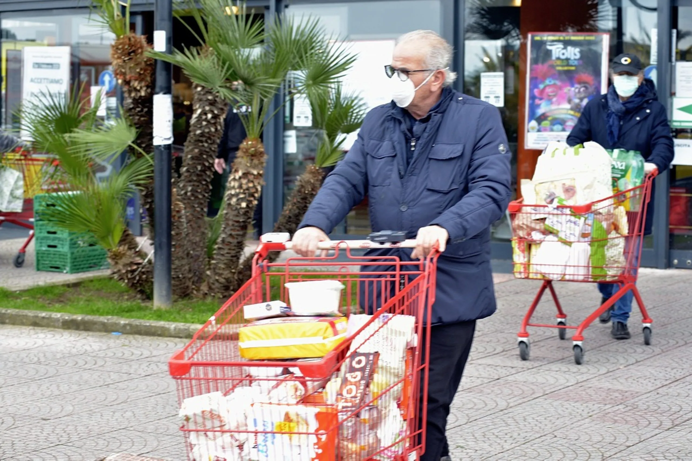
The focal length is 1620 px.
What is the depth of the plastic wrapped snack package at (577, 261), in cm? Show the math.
Edges: (578, 242), (576, 280)
Actual size ≈ 25.2 cm
Apparent size = √((578 − 576)² + (280 − 242)²) = 38 px
Depth = focal length × actual size / apparent size = 1620 × 25.2 / 38 = 1074.3 cm
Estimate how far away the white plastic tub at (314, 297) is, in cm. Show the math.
Edges: (286, 288), (344, 286)
Actual size ≈ 18.5 cm
Apparent size = √((344 − 286)² + (288 − 286)²) = 58 px
Depth = focal length × actual size / apparent size = 1620 × 18.5 / 58 = 516.7 cm
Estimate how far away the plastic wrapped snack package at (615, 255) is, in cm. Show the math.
Edges: (614, 230), (615, 278)
Actual size ≈ 31.7 cm
Apparent size = √((615 − 614)² + (278 − 230)²) = 48 px
Depth = focal length × actual size / apparent size = 1620 × 31.7 / 48 = 1069.9 cm
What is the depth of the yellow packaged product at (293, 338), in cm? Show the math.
Edges: (238, 340), (346, 335)
Actual size ≈ 31.8 cm
Apparent size = √((346 − 238)² + (340 − 335)²) = 108 px
Depth = focal length × actual size / apparent size = 1620 × 31.8 / 108 = 477.0 cm
